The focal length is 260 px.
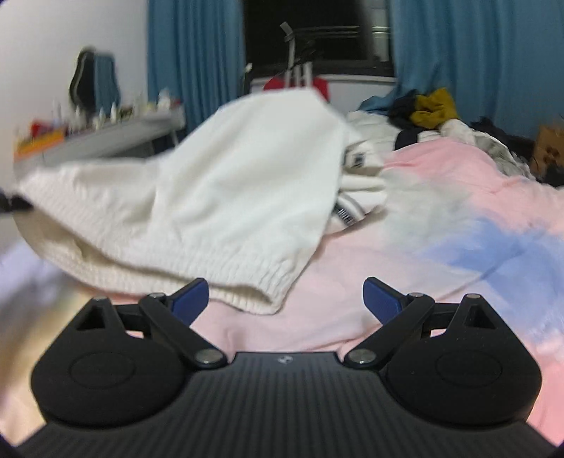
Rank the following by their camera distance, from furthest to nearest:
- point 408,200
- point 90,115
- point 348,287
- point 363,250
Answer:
point 90,115
point 408,200
point 363,250
point 348,287

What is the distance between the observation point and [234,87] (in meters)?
1.66

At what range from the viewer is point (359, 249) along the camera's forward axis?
0.33 meters

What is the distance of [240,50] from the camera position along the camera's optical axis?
1.54 metres

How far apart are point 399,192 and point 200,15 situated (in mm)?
1997

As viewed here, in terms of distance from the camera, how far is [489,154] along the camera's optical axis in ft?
2.91

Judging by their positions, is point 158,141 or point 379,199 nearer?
point 379,199

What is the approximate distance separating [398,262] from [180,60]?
2128 millimetres

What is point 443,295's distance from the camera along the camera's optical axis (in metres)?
0.25

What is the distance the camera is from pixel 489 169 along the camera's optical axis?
1.417 feet

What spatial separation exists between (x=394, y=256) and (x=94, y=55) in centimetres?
214.8

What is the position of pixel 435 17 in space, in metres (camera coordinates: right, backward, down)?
(0.888, -1.025, -1.218)

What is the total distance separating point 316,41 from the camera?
1540 mm

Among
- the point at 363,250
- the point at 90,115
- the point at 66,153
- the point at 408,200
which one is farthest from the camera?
the point at 90,115

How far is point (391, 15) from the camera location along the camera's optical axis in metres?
1.06

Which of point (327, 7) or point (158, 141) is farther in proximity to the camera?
point (158, 141)

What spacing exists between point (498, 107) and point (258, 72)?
66.52 inches

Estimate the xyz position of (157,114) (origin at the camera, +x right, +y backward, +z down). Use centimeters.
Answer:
(-87.9, -152.0, -72.0)

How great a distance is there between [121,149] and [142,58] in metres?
1.07

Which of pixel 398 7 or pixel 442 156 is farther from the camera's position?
pixel 398 7

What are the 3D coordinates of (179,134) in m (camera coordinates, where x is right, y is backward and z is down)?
(-0.869, -1.925, -0.697)

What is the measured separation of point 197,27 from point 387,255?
2090 millimetres

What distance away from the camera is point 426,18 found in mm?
1034
